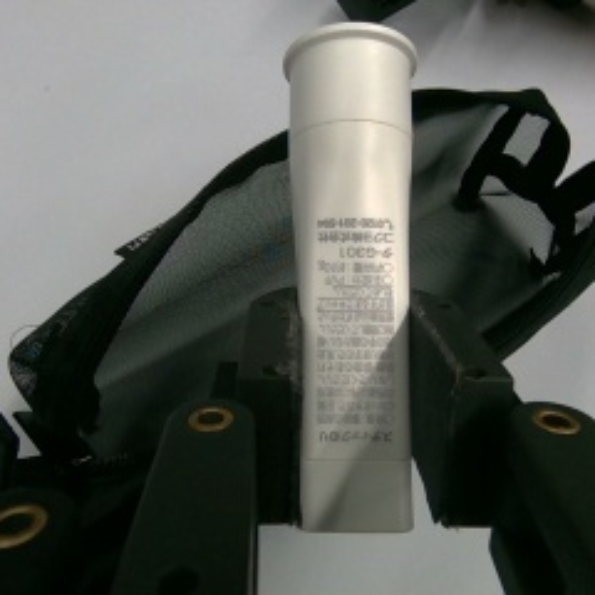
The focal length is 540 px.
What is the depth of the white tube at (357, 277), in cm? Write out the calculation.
Actual size ≈ 2.0 cm
Endpoints: (298, 277), (407, 277)
Apparent size = 407 - 298 = 109 px
Depth = focal length · actual size / apparent size = 540 · 2.0 / 109 = 9.9 cm
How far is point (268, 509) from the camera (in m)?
0.081
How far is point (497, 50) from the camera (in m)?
0.297
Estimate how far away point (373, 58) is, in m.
0.103
